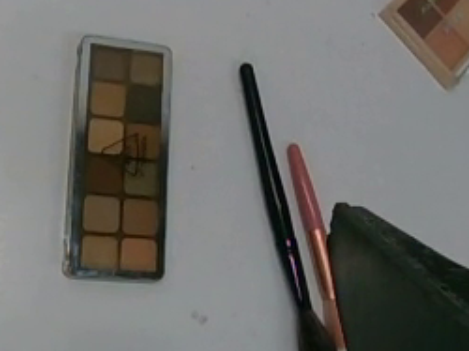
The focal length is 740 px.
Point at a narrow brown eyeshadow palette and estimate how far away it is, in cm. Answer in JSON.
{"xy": [115, 224], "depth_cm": 38.3}
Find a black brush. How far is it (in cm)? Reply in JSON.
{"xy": [316, 346], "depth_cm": 39.7}
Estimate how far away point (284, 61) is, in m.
0.44
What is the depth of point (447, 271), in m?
0.10
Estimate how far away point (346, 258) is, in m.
0.14
